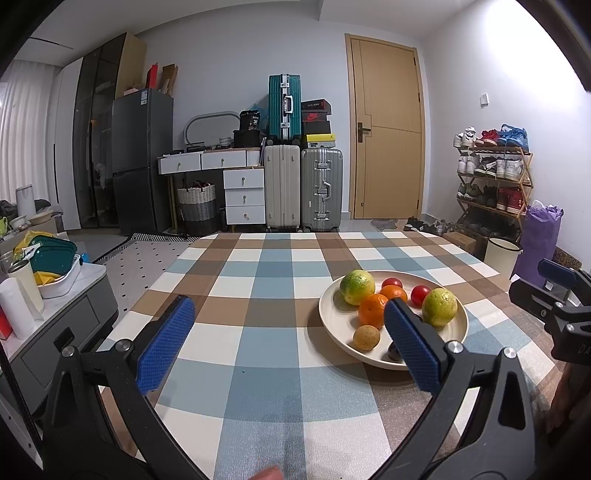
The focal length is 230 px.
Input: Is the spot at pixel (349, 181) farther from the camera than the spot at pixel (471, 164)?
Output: Yes
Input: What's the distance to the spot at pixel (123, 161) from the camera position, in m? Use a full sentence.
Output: The camera is separated from the spot at pixel (123, 161) by 1.70 metres.
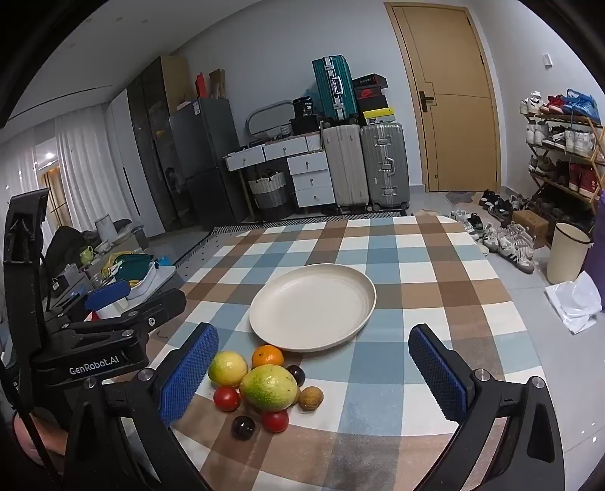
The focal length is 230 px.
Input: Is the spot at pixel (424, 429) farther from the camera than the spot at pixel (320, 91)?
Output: No
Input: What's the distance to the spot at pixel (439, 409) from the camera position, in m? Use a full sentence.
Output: The camera is separated from the spot at pixel (439, 409) by 0.18 metres.
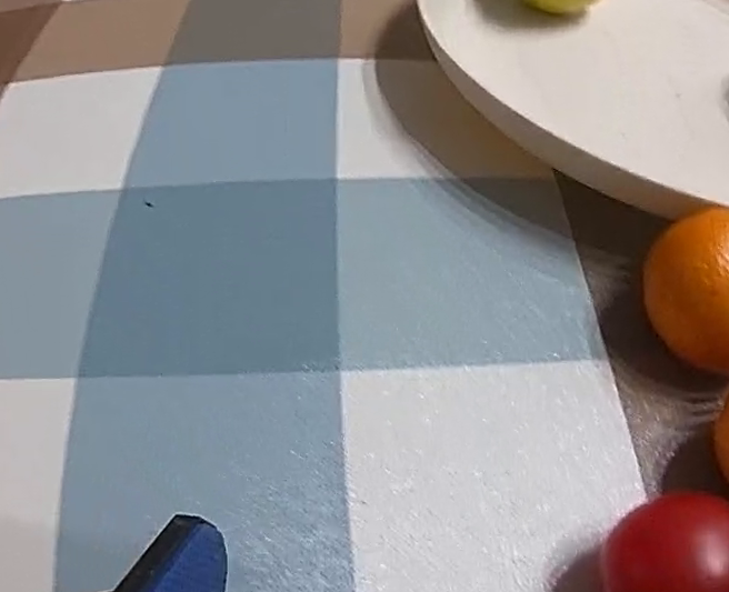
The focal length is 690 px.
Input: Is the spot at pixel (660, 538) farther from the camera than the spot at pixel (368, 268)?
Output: No
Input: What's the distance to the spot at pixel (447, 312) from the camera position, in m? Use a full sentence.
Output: The camera is separated from the spot at pixel (447, 312) by 0.17 metres.
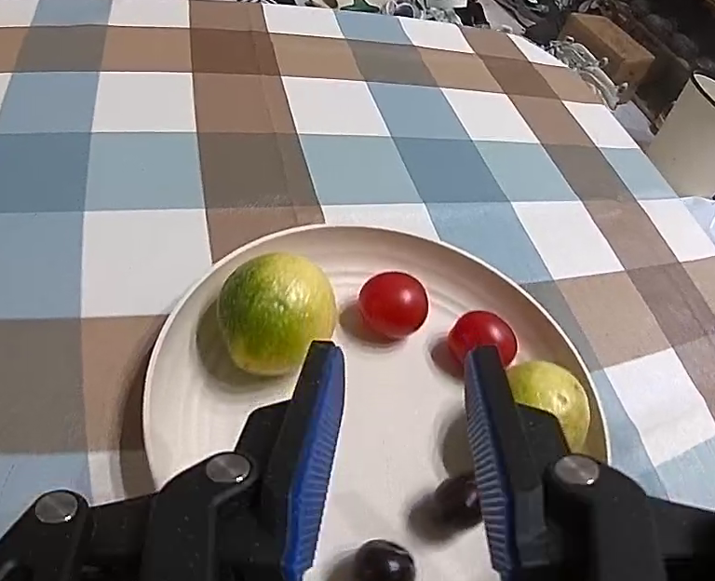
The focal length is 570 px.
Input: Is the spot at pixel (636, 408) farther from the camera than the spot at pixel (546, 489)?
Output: Yes
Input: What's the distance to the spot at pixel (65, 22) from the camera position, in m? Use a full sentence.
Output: The camera is separated from the spot at pixel (65, 22) by 0.36 metres.
